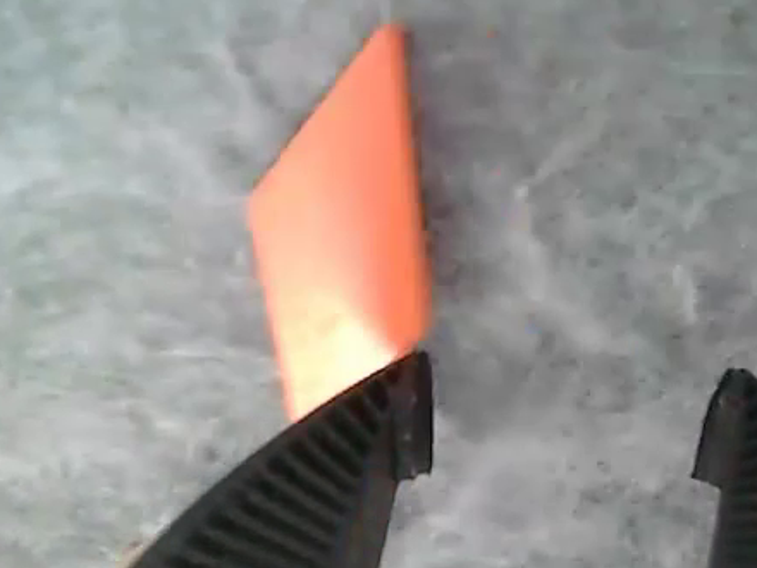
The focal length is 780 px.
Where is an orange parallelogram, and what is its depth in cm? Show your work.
Pixel: (344, 233)
Opposite edges: (252, 232), (423, 213)
Apparent span = sqrt((423 - 252)**2 + (232 - 213)**2) = 172 px
Real span ~ 2.9 cm
Depth = focal length * real span / apparent span = 780 * 2.9 / 172 = 13.2 cm
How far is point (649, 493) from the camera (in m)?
0.14
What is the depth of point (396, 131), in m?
0.12
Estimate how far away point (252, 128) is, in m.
0.12
